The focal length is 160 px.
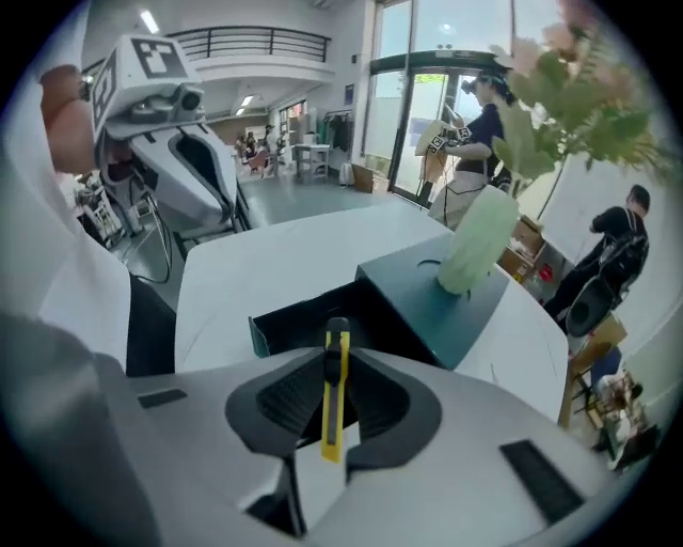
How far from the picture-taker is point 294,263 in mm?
297

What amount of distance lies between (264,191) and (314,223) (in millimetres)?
3018

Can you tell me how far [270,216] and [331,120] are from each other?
280.5cm

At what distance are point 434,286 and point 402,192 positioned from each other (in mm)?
3356

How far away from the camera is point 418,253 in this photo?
0.775 ft

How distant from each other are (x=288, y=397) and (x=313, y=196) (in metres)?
2.919

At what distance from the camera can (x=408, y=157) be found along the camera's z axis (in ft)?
8.316

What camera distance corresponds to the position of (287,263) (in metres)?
0.296

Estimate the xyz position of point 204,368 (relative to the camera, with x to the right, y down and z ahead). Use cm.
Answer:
(-16.9, 12.3, 14.7)

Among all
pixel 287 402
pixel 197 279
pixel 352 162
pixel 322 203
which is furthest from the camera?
pixel 352 162

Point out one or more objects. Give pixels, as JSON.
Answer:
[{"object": "yellow utility knife", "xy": [334, 390]}]

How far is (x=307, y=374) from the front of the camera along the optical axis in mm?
83

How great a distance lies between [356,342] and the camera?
0.195 metres

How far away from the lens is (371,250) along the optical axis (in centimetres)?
34.6

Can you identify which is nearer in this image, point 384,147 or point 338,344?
point 338,344

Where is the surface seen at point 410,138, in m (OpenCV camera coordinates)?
(1.274, -2.374, 2.314)

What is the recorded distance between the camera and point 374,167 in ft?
10.464

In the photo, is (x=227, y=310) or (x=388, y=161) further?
(x=388, y=161)
